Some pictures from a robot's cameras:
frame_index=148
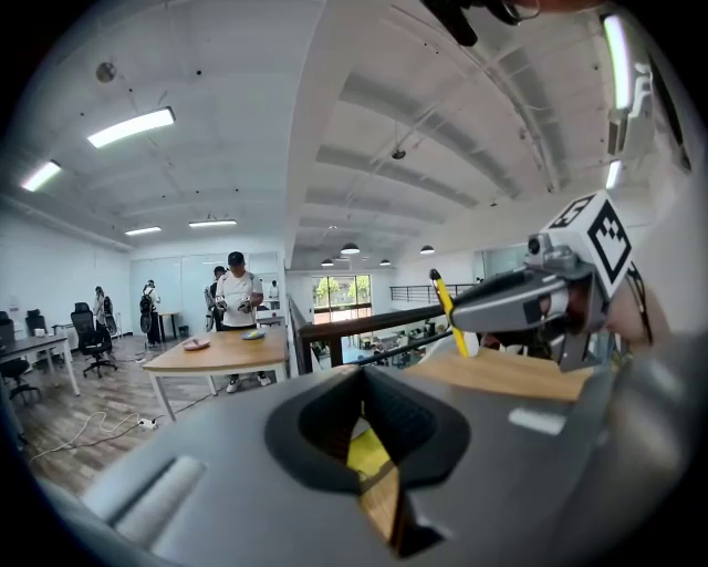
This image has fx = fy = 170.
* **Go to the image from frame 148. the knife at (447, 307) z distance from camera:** 0.14m
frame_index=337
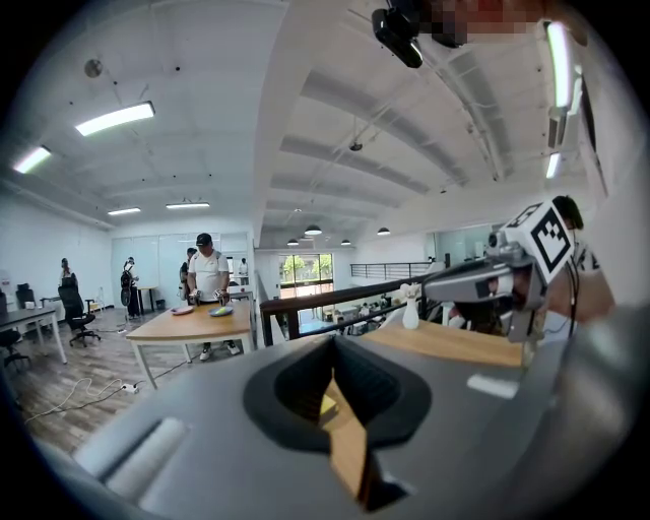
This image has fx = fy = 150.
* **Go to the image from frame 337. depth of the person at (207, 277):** 1.65m
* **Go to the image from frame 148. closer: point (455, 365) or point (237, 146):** point (455, 365)
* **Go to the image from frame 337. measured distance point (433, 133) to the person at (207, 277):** 4.72m
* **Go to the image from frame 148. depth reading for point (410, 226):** 6.62m
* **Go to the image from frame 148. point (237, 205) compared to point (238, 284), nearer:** point (238, 284)
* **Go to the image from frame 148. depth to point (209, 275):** 3.94m
